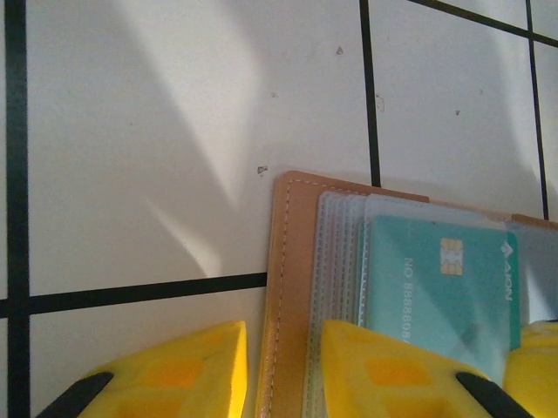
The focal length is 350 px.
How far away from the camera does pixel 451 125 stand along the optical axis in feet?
0.44

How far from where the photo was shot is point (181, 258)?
0.09m

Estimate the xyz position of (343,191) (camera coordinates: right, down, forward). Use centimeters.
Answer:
(2.1, -0.6, 10.9)

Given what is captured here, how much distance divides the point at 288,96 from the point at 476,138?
87 mm

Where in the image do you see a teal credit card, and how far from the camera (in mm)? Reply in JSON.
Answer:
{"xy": [436, 279], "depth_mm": 103}

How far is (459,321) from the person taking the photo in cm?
10.3

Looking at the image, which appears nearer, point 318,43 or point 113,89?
point 113,89

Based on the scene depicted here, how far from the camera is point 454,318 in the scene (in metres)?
0.10

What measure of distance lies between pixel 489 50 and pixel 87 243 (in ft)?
0.56

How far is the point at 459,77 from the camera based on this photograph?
5.47 inches

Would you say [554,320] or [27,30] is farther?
[554,320]

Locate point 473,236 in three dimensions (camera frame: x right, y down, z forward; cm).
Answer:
(6.3, 0.8, 10.9)

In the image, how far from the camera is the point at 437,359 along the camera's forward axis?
2.71 inches

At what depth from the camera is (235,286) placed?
94mm

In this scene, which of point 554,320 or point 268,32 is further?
point 554,320

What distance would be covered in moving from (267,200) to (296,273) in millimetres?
22

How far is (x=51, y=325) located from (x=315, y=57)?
0.10 meters

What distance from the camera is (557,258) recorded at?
0.14 m
